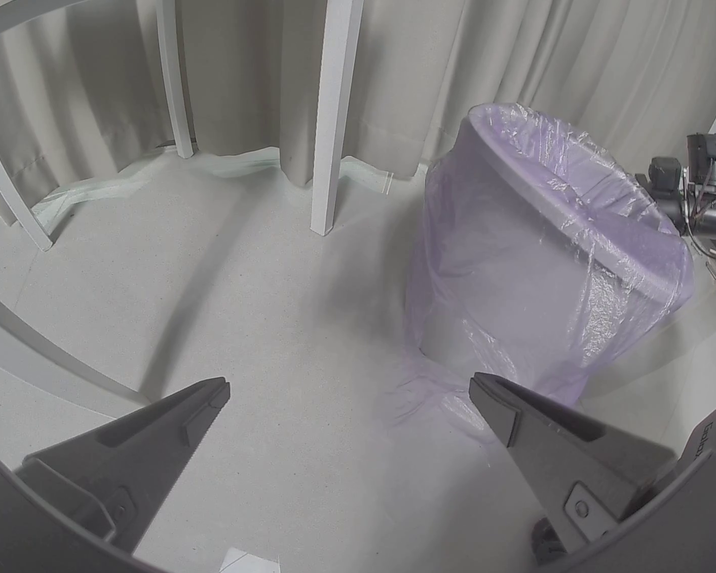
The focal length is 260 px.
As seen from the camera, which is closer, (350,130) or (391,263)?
(391,263)

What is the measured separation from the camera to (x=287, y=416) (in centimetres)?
24.7

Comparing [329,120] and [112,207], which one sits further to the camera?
[112,207]

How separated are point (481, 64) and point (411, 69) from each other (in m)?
0.136

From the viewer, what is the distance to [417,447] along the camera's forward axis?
0.248 m

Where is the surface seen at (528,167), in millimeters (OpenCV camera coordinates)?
(97, -63, 123)

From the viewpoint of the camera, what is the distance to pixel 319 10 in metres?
0.221

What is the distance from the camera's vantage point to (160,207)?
36.8 cm

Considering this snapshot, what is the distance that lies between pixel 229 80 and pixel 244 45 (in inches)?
2.56

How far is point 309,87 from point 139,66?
350 mm

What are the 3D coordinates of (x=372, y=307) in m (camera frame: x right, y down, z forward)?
(0.018, 0.026, 0.336)

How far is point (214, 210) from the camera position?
383 mm

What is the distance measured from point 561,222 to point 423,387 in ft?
0.750

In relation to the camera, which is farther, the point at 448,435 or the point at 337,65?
the point at 448,435

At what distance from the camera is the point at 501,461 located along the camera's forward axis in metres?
0.247

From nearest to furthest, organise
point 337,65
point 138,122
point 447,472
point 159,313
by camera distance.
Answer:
point 337,65 < point 447,472 < point 159,313 < point 138,122

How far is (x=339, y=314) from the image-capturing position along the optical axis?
0.322 m

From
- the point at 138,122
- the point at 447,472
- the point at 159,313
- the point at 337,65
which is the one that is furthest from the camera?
the point at 138,122

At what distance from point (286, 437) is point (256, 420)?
3.3 cm

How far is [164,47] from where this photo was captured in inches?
10.11

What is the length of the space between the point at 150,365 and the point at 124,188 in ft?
1.262

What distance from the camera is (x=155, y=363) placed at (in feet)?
0.792

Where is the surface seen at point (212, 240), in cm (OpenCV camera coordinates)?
(-21.4, -6.4, 35.0)
